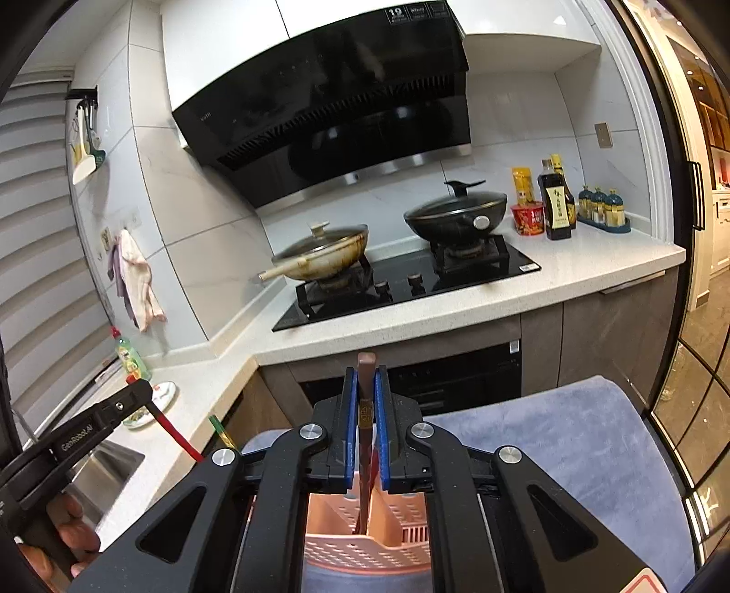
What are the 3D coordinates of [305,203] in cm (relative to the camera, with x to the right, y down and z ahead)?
(-25.6, -42.7, 110.0)

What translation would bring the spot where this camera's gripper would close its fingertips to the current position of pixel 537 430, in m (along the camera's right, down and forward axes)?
(0.237, 0.137, 0.187)

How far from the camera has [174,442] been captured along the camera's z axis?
422 millimetres

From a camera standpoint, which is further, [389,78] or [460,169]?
[460,169]

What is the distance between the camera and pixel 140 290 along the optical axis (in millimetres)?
637

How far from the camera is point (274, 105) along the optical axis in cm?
63.9

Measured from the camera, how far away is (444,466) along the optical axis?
6.1cm

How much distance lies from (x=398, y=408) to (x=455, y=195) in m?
0.782

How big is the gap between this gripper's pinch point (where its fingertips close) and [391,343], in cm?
52.0

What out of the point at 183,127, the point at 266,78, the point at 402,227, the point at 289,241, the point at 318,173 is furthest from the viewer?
the point at 289,241

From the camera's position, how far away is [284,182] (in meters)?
0.976

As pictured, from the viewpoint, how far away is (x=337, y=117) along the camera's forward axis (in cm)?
76.5

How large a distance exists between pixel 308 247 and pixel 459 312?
0.461 m

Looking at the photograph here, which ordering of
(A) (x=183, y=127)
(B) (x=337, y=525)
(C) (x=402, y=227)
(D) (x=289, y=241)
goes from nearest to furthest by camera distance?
(B) (x=337, y=525), (A) (x=183, y=127), (C) (x=402, y=227), (D) (x=289, y=241)

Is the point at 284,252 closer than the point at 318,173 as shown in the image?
Yes

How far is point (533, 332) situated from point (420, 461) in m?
0.653

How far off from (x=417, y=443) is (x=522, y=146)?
1.228 m

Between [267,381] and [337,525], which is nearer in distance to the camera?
[337,525]

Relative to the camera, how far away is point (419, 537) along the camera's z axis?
23.8 centimetres

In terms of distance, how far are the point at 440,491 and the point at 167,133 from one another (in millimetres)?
1046

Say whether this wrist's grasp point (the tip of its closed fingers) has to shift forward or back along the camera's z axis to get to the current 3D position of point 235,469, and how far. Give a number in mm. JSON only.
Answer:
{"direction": "back", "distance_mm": 71}

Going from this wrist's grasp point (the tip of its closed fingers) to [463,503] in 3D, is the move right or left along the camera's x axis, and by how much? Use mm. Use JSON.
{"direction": "right", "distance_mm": 20}

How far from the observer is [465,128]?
0.802 m

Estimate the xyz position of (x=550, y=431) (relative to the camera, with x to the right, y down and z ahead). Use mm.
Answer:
(254, 173, 302)

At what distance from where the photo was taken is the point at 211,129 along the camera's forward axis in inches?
26.14

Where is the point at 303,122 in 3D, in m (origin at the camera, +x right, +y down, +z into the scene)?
(-0.202, -0.584, 0.746)

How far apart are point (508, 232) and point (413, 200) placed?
0.396 m
